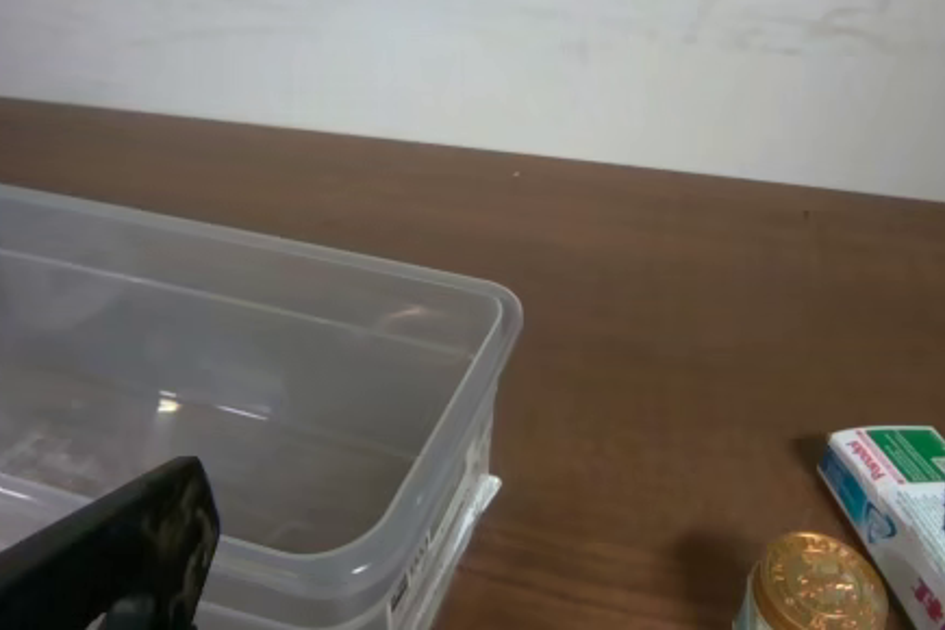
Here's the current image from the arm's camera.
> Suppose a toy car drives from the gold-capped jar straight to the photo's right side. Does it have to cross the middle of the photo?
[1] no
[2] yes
1
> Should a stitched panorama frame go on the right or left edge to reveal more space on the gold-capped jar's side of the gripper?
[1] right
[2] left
1
